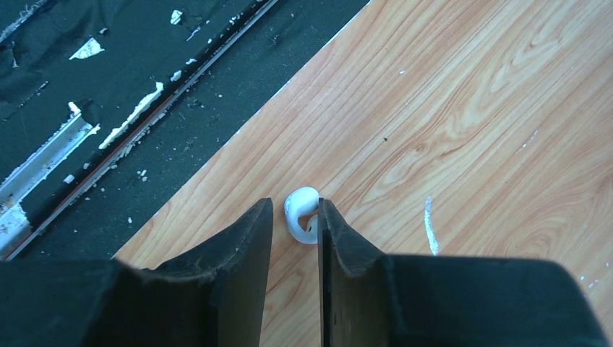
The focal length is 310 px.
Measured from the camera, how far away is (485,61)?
0.171 metres

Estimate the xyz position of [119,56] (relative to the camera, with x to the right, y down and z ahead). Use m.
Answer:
(-0.088, -0.055, 0.147)

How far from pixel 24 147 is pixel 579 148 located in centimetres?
29.4

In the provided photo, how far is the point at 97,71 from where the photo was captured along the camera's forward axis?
0.146 m

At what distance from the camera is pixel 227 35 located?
15.9 centimetres

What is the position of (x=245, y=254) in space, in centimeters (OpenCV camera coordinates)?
(-1.7, 2.4, 9.2)

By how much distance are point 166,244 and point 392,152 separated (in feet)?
0.409

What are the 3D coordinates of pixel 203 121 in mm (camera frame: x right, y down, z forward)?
(-56, -28, 173)

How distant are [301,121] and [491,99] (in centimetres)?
10.8

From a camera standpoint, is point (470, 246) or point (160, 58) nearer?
point (160, 58)

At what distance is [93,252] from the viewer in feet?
0.551

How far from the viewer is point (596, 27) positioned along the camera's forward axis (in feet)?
0.586

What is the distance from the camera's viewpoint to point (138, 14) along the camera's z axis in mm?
147

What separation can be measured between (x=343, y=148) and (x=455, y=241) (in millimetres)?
82

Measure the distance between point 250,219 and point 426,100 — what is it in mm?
115

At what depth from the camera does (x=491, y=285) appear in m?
0.032

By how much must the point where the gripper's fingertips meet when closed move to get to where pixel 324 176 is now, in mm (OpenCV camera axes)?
(17, -16, 12)

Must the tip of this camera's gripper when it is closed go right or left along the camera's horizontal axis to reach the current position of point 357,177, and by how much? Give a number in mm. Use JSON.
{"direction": "right", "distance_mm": 34}

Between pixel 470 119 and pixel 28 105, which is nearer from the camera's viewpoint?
pixel 28 105

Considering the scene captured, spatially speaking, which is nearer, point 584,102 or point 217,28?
point 217,28

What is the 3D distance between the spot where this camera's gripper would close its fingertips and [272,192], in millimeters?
16

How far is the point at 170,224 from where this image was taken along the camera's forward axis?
0.153m

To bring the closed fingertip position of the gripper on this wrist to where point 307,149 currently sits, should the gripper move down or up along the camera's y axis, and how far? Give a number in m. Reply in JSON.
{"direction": "up", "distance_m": 0.030}

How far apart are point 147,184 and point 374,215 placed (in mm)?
125

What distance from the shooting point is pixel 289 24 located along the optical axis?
177 millimetres
